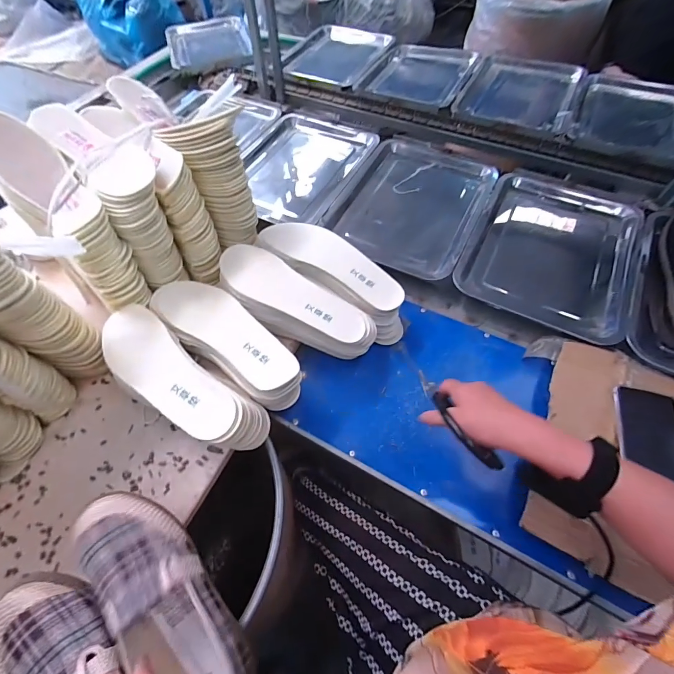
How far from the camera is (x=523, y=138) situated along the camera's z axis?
851 mm

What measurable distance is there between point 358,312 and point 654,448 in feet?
1.365

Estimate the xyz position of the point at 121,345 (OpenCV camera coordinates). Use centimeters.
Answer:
(-29.1, 1.1, 47.7)

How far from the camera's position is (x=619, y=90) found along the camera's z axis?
38.52 inches

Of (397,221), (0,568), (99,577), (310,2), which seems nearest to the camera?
(99,577)

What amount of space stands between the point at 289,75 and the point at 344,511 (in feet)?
3.720

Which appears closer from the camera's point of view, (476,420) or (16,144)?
(476,420)

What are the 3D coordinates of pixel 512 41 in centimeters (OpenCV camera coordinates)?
(61.6, -103.9, 128.6)

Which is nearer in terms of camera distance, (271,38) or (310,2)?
(271,38)

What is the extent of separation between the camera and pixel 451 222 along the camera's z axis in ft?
2.362

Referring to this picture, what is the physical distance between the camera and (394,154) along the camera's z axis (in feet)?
2.691

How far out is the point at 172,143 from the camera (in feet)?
1.647

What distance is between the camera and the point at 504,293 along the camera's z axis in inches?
24.23

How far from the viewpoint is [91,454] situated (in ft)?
1.577

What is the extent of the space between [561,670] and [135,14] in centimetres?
294.1

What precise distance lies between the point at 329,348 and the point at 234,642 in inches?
13.90

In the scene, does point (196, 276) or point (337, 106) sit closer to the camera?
point (196, 276)

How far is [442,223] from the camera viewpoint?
0.724m

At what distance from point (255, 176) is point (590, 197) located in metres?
0.708

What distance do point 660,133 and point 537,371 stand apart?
2.557ft

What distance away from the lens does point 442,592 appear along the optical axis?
0.418 m

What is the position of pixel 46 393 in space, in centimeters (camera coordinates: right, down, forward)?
(-37.3, 7.2, 45.1)

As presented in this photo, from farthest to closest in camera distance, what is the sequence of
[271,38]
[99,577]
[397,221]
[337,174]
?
1. [271,38]
2. [337,174]
3. [397,221]
4. [99,577]
